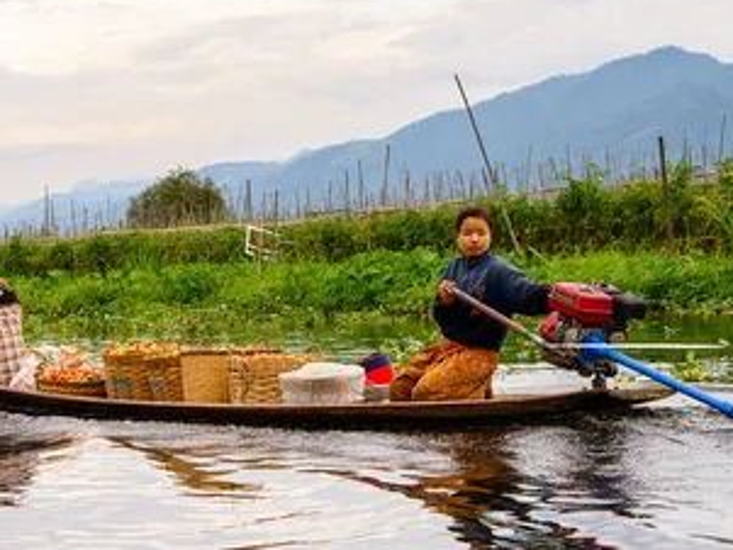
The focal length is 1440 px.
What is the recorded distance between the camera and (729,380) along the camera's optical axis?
9.91 m

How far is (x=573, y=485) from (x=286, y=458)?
1738mm

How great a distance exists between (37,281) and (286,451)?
1785 centimetres

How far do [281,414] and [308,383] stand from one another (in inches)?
9.4

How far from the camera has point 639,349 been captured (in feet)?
40.1

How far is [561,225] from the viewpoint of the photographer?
70.8 feet

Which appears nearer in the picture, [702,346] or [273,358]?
[273,358]

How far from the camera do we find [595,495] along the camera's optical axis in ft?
20.6

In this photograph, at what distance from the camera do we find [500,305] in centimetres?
770

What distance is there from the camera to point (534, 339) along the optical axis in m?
7.43

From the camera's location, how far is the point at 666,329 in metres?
14.2

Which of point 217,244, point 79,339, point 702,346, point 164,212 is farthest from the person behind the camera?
point 164,212

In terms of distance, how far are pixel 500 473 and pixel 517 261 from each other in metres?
11.2

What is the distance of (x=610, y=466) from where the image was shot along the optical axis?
6.87m

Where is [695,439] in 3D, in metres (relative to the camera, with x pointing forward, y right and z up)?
(7.34, 1.64, -0.82)

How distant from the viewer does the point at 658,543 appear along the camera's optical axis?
5500 millimetres

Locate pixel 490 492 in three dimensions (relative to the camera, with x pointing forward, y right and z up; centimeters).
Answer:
(645, 55, -97)

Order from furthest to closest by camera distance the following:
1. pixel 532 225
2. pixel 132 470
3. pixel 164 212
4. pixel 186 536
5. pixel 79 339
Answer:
pixel 164 212
pixel 532 225
pixel 79 339
pixel 132 470
pixel 186 536

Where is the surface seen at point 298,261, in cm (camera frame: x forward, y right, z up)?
(2305, -110, 21)

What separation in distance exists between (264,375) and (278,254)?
16097mm

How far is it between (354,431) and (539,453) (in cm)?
120

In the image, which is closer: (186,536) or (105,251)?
(186,536)

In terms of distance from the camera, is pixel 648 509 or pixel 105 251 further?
pixel 105 251
